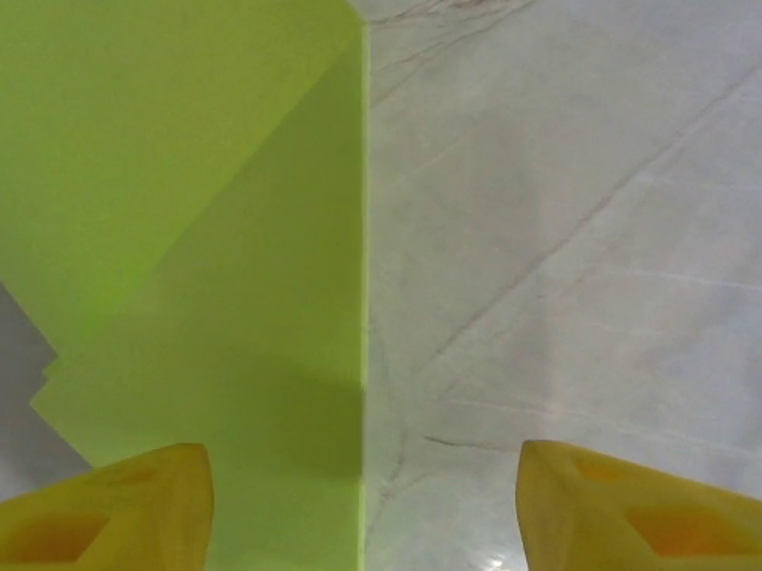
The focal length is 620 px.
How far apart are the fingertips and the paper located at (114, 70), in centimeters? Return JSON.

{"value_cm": 9.8}

